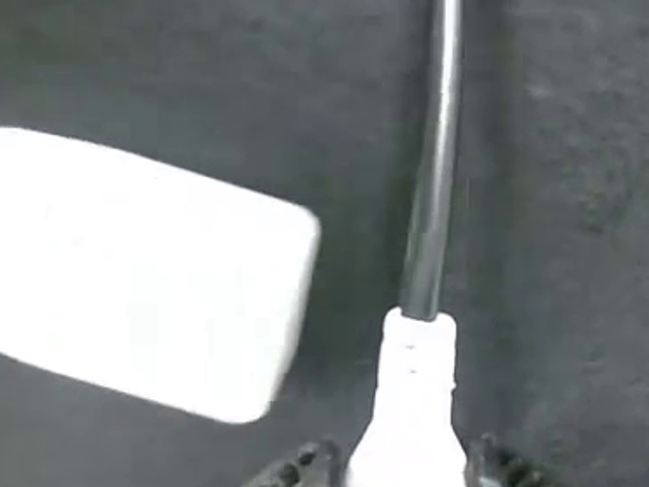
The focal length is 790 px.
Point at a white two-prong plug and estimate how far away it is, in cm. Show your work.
Pixel: (406, 477)
Opposite edges: (346, 480), (465, 467)
Apparent size = sqrt((465 - 346)^2 + (480 - 467)^2) = 120 px
Real size: about 1.8 cm
Depth = focal length * real size / apparent size = 790 * 1.8 / 120 = 11.8 cm
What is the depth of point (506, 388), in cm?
13.6
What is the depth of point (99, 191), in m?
0.109
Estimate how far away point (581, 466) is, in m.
0.143
